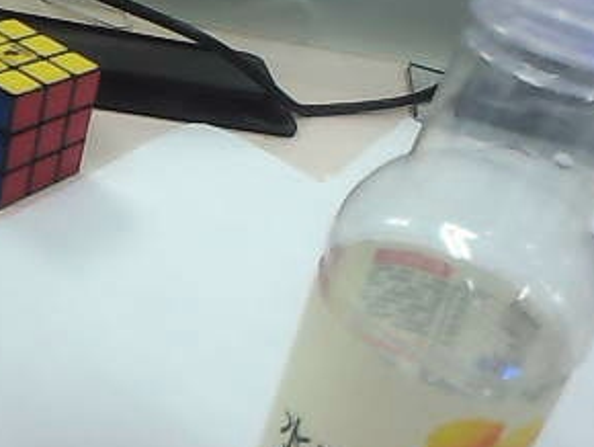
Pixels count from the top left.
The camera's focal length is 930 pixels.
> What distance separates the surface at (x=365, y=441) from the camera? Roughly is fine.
222 millimeters
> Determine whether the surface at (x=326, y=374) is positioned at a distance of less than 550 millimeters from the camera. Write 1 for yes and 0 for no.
1
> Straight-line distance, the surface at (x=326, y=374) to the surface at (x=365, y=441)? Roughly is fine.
17 millimeters
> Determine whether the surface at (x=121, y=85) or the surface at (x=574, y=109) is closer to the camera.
the surface at (x=574, y=109)
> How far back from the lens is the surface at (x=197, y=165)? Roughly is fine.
477 millimeters
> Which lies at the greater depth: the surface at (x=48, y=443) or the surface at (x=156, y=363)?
the surface at (x=156, y=363)
